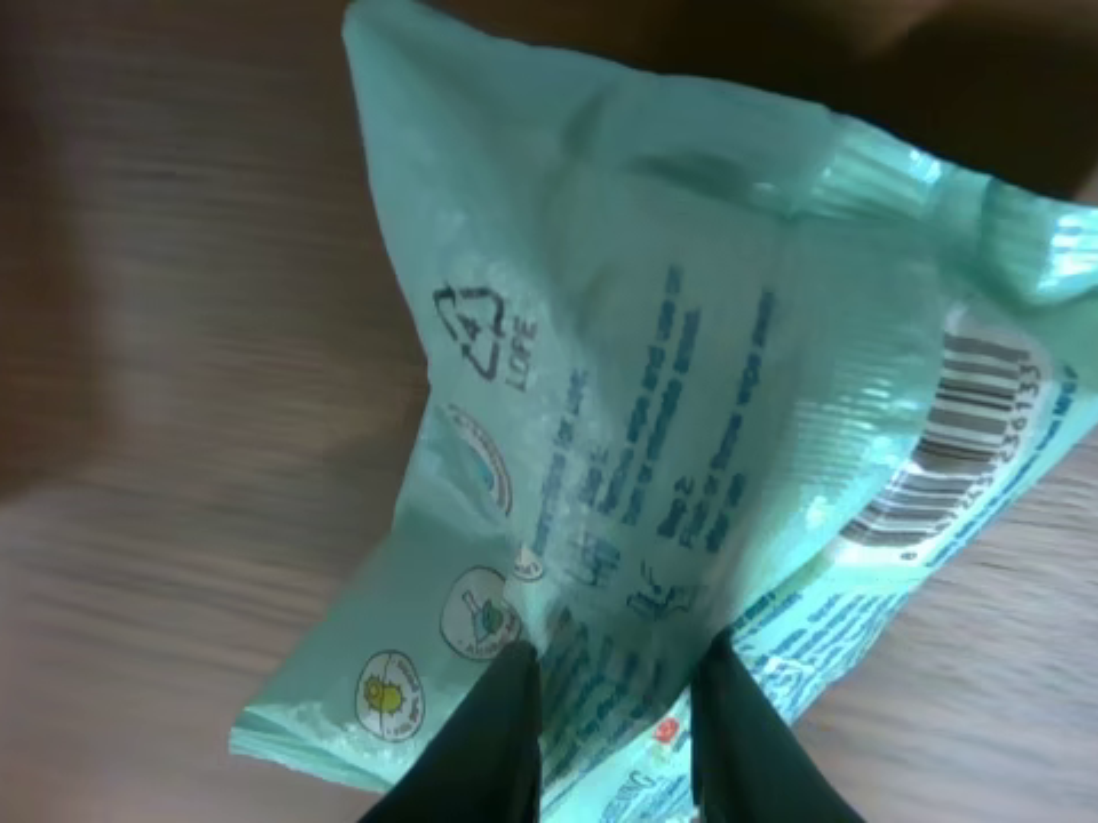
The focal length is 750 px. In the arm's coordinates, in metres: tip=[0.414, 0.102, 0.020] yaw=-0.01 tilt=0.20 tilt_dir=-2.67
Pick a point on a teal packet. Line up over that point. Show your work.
Teal packet: pixel (781, 334)
Going straight down, the gripper lands at: (607, 681)
Error right in the image ≈ 0.017 m
Error up in the image ≈ 0.048 m
Image right, in the arm's axes = (cos(yaw), sin(yaw)) = (cos(-0.01), sin(-0.01)) = (1.000, -0.010)
Image up, in the arm's axes = (-sin(yaw), cos(yaw)) = (0.010, 1.000)
Move = error right * image right + error up * image up = 0.017 * (1.000, -0.010) + 0.048 * (0.010, 1.000) = (0.017, 0.048) m
New position = tip + move = (0.414, 0.102) + (0.017, 0.048) = (0.431, 0.150) m
Distance to move = sqrt(0.017^2 + 0.048^2) = 0.051 m
Already lined up (within 0.02 m)? 0.051 >= 0.02, so no
